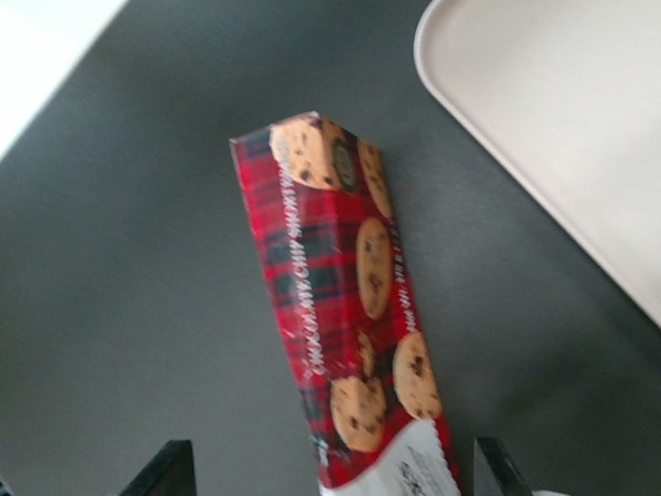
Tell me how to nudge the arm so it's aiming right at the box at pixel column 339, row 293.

right by 0.002 meters, up by 0.043 meters

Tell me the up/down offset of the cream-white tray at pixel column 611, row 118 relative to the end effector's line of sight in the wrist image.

up by 0.121 meters

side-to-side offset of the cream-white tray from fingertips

right by 0.134 meters

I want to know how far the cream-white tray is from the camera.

0.236 meters

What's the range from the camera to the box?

0.196 meters

